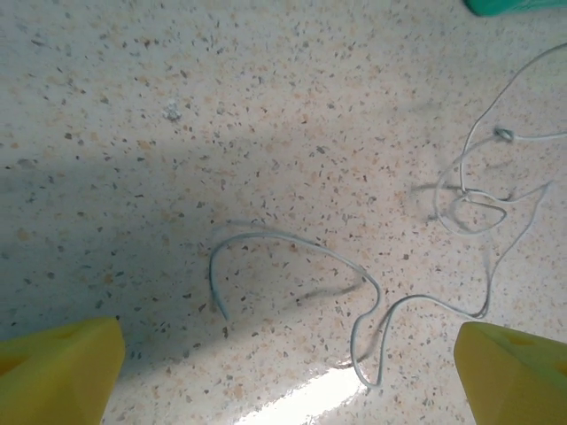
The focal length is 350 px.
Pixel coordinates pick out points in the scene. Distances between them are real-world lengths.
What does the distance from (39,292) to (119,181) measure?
0.047 m

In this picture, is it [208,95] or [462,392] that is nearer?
[208,95]

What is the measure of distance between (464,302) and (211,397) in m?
0.150

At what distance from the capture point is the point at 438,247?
7.76 inches

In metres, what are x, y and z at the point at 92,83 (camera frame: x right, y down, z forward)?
(-0.075, -0.051, 0.135)

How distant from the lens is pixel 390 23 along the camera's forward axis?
210 millimetres

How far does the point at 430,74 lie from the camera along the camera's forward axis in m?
0.218

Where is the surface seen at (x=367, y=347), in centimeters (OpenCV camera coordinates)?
(4.1, 6.6, 16.7)

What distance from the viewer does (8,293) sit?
11.4 centimetres

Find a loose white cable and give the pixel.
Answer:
[293, 238]

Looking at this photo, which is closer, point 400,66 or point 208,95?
point 208,95

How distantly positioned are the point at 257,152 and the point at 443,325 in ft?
0.454

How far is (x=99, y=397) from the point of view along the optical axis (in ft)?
0.280

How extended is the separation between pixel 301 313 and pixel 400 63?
15.9cm

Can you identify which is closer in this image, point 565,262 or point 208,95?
point 208,95

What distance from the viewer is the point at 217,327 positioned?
14.0cm

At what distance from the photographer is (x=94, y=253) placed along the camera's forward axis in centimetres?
12.6

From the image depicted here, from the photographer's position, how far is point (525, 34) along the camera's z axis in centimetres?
27.2
